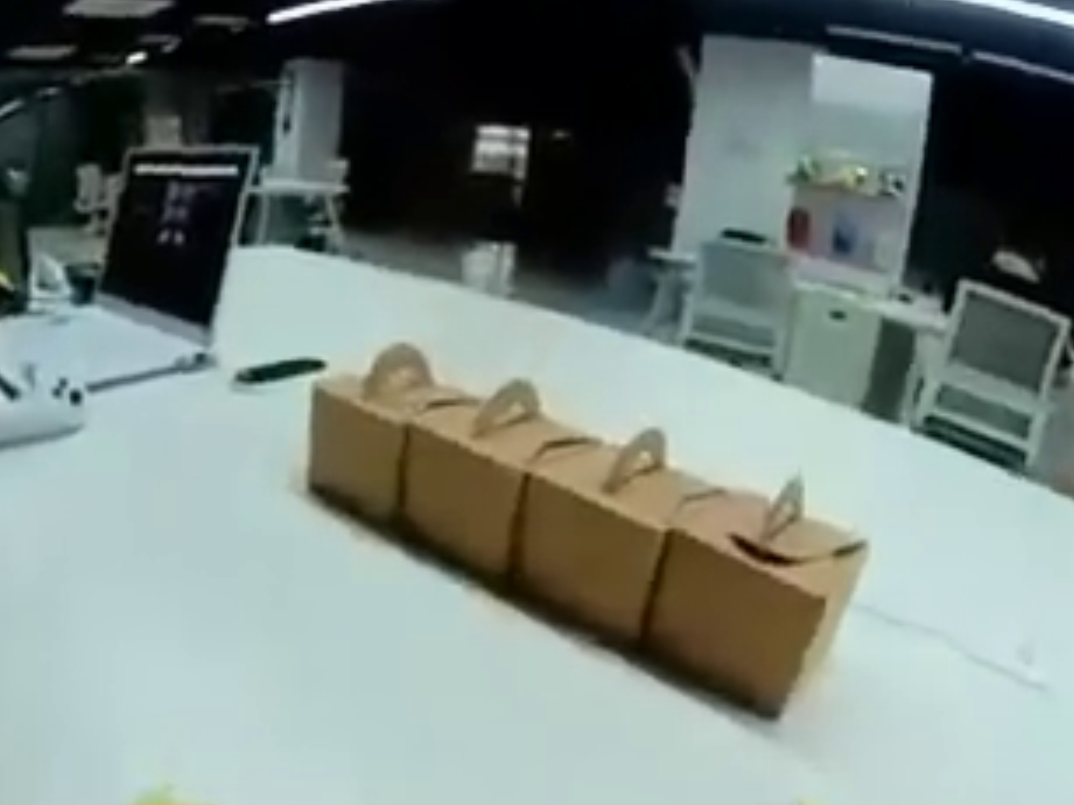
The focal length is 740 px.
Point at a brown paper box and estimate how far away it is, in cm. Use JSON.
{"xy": [474, 456], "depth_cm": 46.7}
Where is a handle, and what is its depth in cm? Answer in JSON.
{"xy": [645, 453], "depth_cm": 45.6}
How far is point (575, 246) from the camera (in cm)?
527.9
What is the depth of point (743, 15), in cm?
437.2
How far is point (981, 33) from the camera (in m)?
3.29
